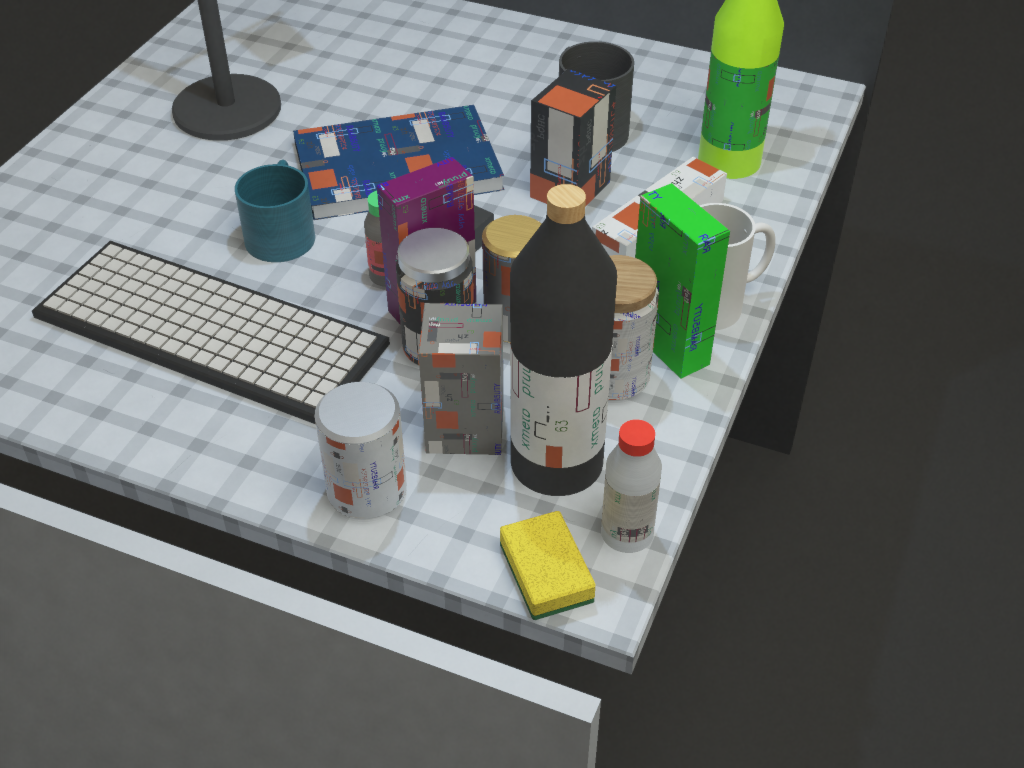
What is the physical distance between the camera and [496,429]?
120.3 centimetres

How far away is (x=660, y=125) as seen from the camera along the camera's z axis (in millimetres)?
1615

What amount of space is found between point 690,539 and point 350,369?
3.055 feet

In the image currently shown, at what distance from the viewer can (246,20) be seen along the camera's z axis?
1796 mm

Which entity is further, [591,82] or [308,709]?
[591,82]

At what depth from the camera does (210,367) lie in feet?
4.233

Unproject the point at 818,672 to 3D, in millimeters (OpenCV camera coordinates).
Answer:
(449, 422, 1891)

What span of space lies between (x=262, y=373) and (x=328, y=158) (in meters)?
0.356

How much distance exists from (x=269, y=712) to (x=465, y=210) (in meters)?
0.519

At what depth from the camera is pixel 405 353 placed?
1315 millimetres

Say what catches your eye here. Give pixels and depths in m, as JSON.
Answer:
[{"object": "keyboard", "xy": [211, 329], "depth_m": 1.328}, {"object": "box", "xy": [682, 275], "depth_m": 1.220}]

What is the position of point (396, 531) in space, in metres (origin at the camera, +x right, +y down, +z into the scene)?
(-0.104, 0.133, 1.165)

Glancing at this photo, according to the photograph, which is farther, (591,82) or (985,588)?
(985,588)

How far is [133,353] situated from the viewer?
1.320m

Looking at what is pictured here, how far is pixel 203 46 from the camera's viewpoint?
1748 mm

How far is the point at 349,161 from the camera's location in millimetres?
1527

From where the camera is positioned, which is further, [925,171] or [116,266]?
[925,171]

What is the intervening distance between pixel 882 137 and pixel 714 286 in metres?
1.786
